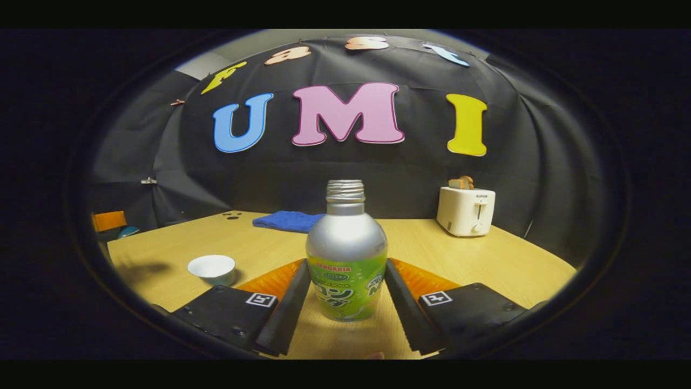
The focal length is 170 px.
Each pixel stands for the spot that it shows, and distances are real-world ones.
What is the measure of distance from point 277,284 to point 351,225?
0.072 meters

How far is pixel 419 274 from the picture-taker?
0.352 ft

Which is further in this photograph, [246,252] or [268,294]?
[246,252]

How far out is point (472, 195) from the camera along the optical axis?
0.360 metres

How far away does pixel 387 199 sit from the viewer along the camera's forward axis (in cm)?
57.1

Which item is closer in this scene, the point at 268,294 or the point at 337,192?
the point at 268,294

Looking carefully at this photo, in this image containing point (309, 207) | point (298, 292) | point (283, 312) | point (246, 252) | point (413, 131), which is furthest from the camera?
point (309, 207)

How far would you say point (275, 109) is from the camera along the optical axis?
44.0cm

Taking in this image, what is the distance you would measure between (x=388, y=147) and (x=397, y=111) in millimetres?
155

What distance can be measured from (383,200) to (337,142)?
0.276 metres

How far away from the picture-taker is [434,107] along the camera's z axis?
0.396m

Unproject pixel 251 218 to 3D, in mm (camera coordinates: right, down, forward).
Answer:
(-390, 52, 593)

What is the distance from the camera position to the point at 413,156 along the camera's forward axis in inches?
19.25

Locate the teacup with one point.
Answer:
(211, 269)

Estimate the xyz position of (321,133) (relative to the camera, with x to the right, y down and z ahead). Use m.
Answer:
(-0.081, -0.278, 0.483)

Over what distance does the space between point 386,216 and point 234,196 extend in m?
0.702

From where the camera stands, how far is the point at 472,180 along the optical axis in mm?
482

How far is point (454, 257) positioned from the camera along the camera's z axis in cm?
30.7
